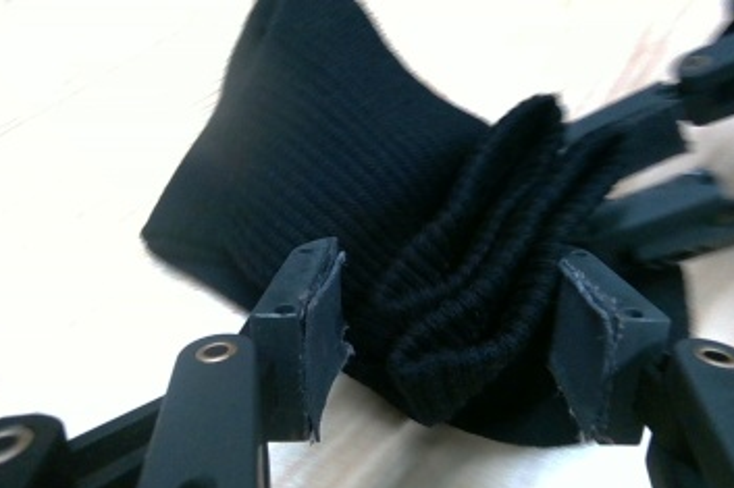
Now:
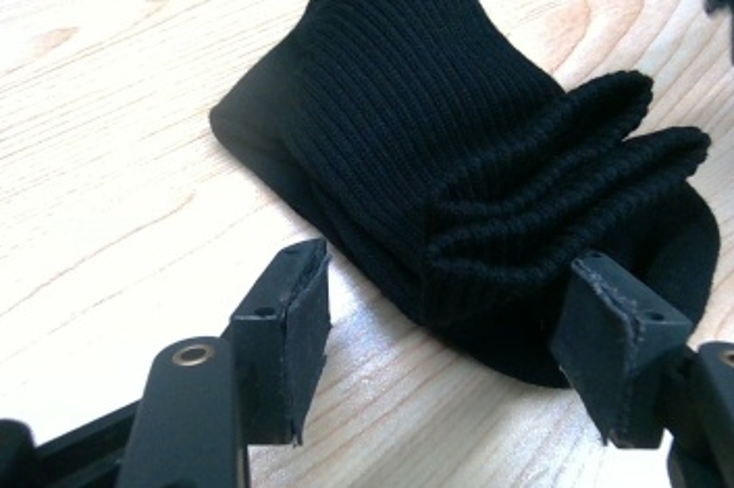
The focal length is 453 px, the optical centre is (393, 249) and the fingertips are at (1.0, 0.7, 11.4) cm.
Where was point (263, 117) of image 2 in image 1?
[199, 227]
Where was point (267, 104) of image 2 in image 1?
[202, 214]
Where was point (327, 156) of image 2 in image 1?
[280, 250]
